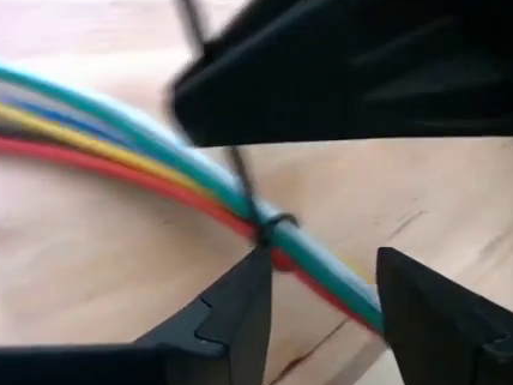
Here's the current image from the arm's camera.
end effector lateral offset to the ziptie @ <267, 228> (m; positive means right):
-0.020
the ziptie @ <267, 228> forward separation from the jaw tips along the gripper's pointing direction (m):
0.038
